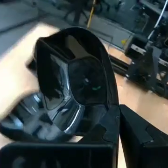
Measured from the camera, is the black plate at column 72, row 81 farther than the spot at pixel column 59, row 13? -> no
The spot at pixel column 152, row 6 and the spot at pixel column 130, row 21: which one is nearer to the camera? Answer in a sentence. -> The spot at pixel column 152, row 6 sits closer.
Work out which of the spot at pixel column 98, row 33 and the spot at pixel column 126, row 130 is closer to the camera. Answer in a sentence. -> The spot at pixel column 126, row 130 is closest.
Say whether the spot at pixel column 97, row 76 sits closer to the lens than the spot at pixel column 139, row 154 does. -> no
